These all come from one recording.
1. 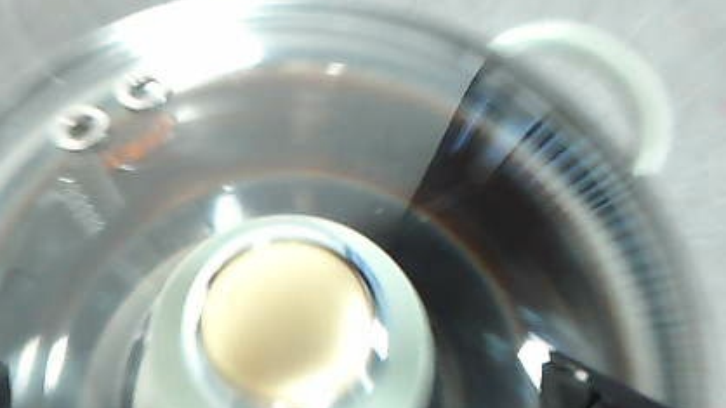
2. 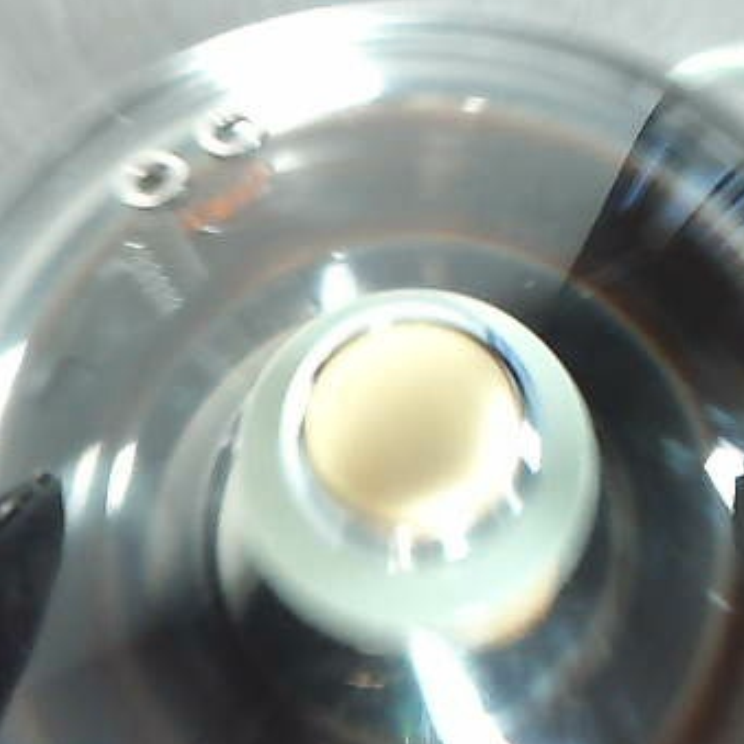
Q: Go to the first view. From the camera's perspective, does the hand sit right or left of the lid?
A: Right
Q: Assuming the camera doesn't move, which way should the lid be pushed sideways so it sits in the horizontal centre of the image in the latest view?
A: Right
